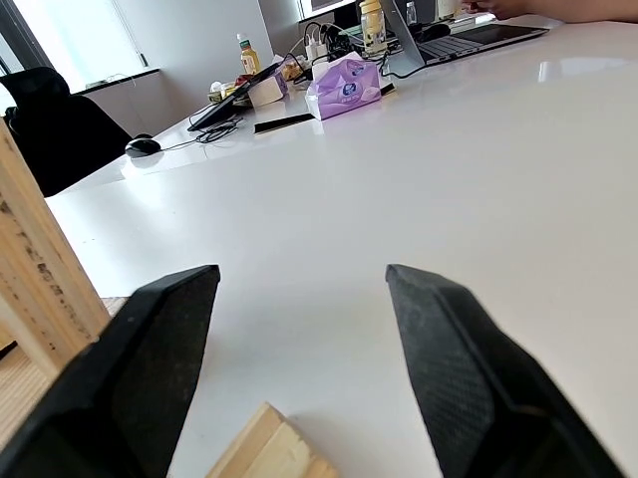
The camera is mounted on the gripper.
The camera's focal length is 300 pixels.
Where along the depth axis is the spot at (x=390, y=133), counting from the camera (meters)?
About 0.415 meters.
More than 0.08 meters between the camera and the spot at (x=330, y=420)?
Yes.
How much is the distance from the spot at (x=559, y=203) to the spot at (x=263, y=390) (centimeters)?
About 23.2 centimeters.
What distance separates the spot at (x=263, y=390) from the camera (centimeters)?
About 15.9 centimeters.
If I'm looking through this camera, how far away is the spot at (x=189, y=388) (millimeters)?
About 81 millimeters.
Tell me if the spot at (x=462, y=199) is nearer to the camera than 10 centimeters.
No.
